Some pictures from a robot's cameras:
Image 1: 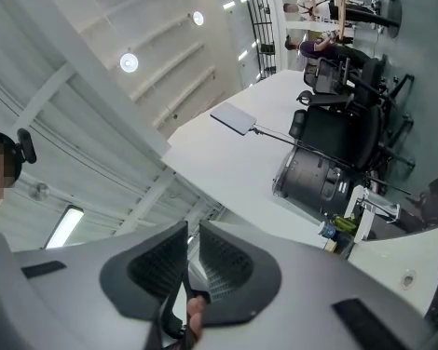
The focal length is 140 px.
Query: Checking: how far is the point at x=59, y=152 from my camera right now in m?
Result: 0.86 meters
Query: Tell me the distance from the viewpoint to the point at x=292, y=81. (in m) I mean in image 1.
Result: 3.13 meters
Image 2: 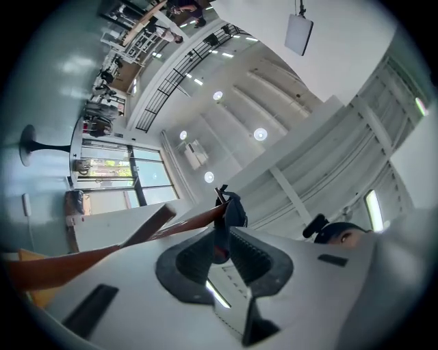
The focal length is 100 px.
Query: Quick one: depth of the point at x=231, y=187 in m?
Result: 1.50 meters
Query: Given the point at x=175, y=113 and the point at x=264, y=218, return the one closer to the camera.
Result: The point at x=264, y=218
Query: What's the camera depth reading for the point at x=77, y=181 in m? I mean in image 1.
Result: 1.15 meters
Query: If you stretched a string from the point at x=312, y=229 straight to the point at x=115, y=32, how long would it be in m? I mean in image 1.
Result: 5.89 meters
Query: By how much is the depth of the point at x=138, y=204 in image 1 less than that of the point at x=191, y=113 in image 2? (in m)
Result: 3.71 meters
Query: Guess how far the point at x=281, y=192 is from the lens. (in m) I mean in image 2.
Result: 1.37 meters
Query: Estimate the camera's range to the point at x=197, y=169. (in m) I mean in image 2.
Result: 5.44 meters
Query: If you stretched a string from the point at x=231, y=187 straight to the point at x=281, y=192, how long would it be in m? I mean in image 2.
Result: 0.75 meters
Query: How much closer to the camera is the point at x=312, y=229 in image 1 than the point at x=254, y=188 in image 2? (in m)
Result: 0.48 meters
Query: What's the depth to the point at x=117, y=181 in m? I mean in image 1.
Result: 1.61 meters
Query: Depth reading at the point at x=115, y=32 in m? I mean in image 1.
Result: 2.12 meters
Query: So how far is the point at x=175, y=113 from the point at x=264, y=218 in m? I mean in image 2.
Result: 7.18 meters
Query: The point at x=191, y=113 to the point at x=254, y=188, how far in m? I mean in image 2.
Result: 6.46 meters
